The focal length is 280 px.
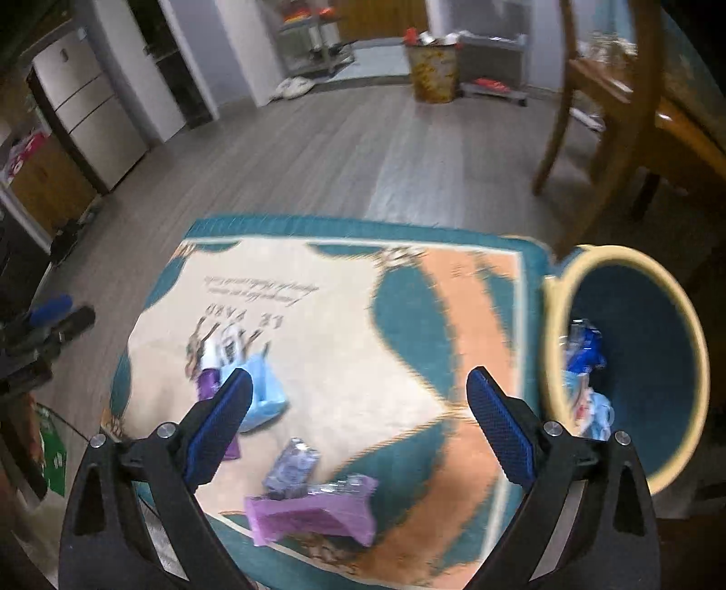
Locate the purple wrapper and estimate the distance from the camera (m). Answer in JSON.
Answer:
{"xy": [313, 513], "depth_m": 0.157}

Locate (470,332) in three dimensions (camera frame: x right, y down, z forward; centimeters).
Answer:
(9.9, 3.2, 23.5)

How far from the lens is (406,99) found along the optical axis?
3.470ft

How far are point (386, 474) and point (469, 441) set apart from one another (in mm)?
71

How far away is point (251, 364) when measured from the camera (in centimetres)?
24.4

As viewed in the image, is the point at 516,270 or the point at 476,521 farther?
the point at 516,270

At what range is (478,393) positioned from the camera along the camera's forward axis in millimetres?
98

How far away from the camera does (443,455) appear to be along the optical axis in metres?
0.188

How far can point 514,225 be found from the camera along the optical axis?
575 mm

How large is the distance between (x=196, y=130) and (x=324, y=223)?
6.875 feet

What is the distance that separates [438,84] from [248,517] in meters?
1.384

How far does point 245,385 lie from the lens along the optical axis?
0.320ft

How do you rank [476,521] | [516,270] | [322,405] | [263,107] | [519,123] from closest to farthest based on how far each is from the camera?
[476,521], [322,405], [516,270], [519,123], [263,107]

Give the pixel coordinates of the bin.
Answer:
(635, 363)

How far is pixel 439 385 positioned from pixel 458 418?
0.107ft

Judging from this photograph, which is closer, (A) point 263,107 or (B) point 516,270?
(B) point 516,270

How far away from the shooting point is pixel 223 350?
0.277 meters

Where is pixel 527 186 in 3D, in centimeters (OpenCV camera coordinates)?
(47.0, -31.1, 63.6)

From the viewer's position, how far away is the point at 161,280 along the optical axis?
357 mm
